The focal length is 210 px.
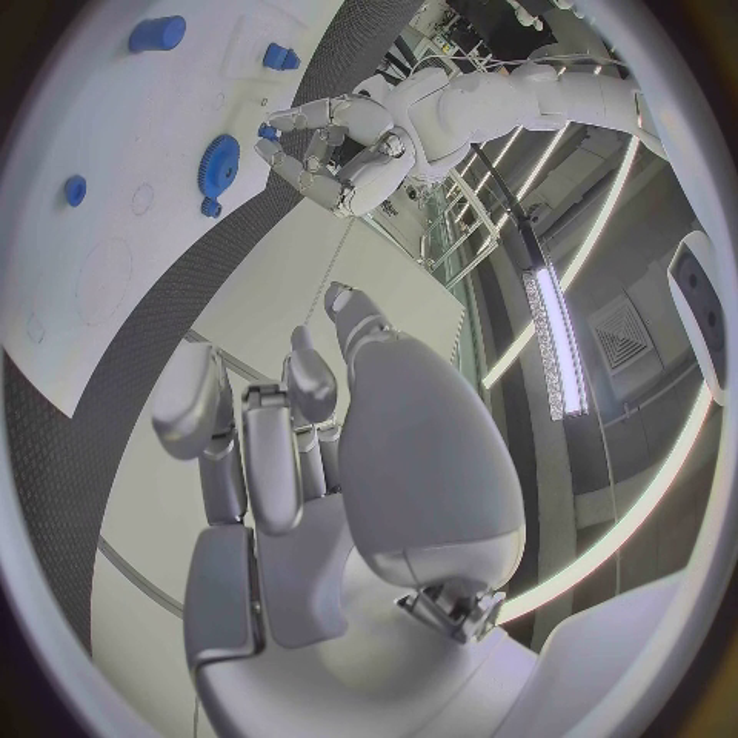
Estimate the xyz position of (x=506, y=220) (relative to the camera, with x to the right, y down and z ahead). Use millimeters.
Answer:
(1769, -1440, 1920)

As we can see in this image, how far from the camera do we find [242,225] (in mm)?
296

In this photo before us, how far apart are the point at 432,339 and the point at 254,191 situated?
0.967 metres

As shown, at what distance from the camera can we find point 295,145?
0.293 meters

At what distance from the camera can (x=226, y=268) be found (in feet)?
1.055

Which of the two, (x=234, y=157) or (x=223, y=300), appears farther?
(x=223, y=300)

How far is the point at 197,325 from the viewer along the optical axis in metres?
0.656

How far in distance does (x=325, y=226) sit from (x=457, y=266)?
1.772 metres

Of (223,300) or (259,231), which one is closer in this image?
(259,231)

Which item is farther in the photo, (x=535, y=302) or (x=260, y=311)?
(x=260, y=311)

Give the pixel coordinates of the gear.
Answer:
(219, 160)

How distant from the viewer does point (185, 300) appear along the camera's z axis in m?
0.229

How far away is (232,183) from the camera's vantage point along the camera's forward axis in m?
0.202

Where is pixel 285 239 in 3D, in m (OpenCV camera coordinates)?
(-0.312, -0.421, 0.752)

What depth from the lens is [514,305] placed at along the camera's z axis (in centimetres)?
176.3

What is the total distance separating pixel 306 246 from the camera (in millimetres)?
787

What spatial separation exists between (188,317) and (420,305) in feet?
3.133

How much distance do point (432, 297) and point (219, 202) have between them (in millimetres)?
997
